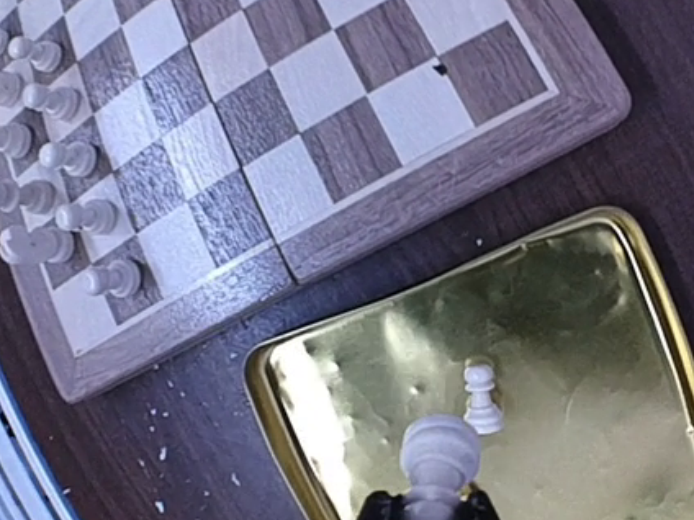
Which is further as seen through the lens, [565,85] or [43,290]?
[43,290]

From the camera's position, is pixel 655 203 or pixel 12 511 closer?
pixel 655 203

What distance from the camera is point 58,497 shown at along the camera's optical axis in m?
0.286

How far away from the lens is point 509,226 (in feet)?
0.713

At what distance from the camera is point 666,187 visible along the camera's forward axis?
200 mm

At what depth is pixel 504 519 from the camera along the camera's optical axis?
223 millimetres

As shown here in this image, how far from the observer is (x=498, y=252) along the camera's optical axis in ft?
0.684

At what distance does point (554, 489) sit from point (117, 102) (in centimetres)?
25.7

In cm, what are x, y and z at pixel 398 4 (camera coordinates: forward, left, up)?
(19.5, -1.8, 9.7)

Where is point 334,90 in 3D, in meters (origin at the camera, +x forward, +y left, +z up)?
(0.204, 0.005, 0.064)

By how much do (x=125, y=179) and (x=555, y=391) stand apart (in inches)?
8.04

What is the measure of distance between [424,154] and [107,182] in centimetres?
14.1

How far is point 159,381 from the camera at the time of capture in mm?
261

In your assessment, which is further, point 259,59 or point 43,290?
point 43,290

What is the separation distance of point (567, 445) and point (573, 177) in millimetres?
113

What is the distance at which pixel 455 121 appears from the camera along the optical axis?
0.192 meters

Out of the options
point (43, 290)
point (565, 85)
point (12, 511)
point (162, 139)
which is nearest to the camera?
point (565, 85)

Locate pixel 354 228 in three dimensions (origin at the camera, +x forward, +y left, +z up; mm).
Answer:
(205, -3, 12)

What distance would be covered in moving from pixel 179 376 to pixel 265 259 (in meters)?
0.087

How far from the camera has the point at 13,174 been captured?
0.819 ft

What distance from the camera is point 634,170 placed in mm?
203

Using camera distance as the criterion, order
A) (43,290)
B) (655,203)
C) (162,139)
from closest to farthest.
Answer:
(655,203) → (162,139) → (43,290)

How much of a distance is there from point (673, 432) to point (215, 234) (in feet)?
0.689
